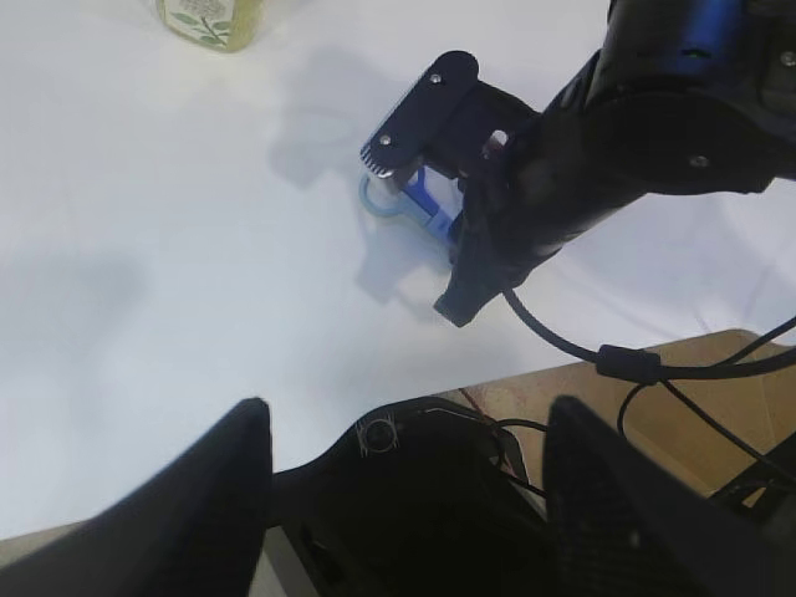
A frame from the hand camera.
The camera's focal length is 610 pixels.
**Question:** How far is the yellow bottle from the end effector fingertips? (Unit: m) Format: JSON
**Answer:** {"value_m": 0.325}

